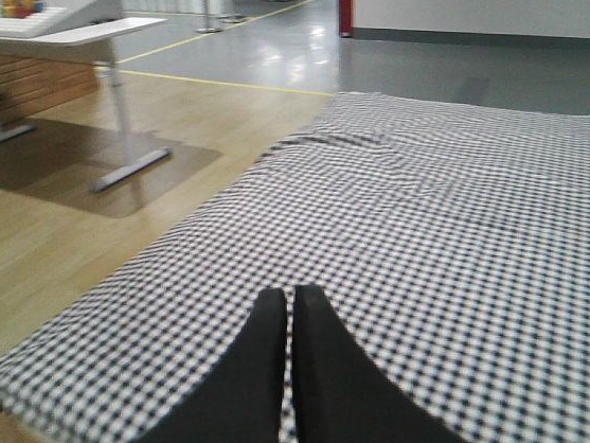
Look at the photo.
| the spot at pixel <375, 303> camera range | 32.2 in. |
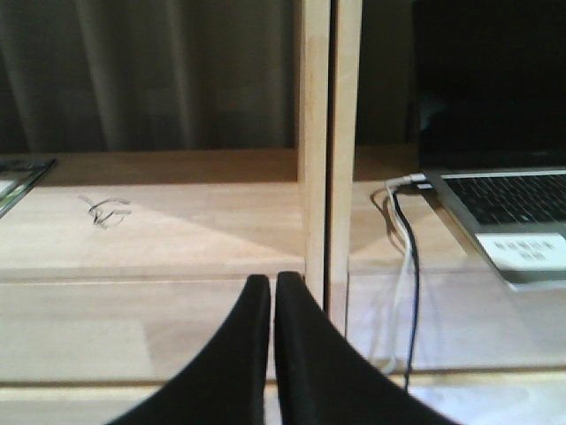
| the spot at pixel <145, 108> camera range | 28.6 in. |
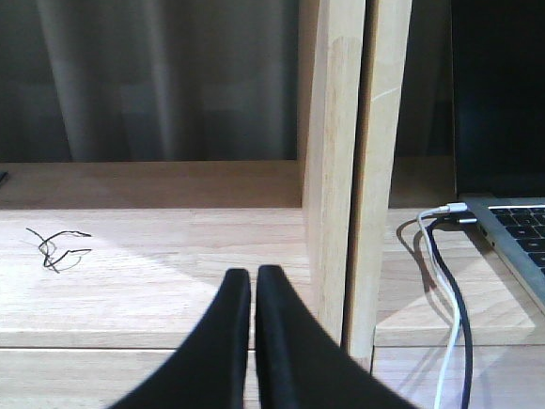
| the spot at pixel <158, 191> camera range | 20.5 in. |
